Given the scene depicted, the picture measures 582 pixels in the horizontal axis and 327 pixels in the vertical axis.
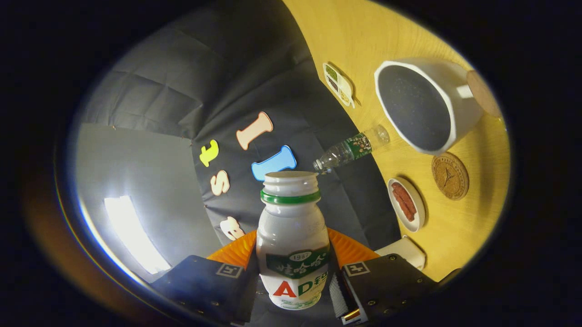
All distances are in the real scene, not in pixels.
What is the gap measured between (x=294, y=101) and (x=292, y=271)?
2.926ft

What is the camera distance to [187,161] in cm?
114.1

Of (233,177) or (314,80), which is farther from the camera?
(233,177)

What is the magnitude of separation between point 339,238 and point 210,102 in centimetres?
112.7

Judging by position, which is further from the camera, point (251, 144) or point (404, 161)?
point (251, 144)

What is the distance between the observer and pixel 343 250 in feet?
0.30

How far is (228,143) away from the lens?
988 millimetres

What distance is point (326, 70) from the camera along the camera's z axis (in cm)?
38.7

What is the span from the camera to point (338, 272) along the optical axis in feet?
0.23

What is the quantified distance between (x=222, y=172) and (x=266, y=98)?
0.67 metres

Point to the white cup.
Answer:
(424, 106)

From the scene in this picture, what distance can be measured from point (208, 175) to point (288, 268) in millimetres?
1216

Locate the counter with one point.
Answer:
(459, 236)

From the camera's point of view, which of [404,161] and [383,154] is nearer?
[404,161]

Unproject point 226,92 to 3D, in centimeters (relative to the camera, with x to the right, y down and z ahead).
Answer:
(-46.7, -59.6, 80.2)

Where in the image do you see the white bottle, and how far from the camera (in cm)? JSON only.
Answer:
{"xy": [292, 236], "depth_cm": 8.8}

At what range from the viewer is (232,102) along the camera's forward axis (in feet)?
2.98

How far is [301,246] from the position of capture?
86mm

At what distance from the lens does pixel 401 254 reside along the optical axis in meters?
0.30

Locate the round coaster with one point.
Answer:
(449, 175)

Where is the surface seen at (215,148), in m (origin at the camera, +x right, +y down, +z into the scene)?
(-0.620, -0.187, 1.037)
